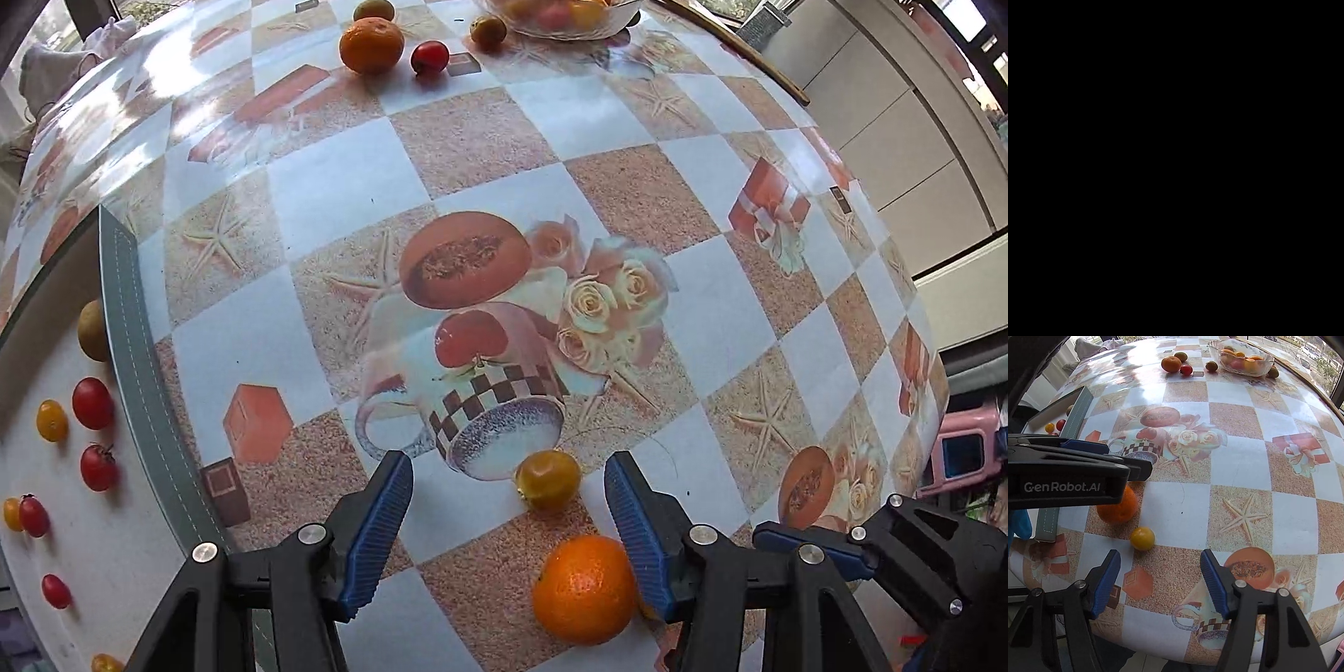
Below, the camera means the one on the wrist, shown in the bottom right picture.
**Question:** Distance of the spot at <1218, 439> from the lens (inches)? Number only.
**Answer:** 6.5

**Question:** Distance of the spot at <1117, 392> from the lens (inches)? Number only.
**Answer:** 8.9

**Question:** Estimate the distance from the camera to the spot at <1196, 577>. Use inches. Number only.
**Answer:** 5.1

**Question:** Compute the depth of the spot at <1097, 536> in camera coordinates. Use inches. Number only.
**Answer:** 6.0

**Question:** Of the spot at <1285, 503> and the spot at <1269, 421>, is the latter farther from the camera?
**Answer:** Yes

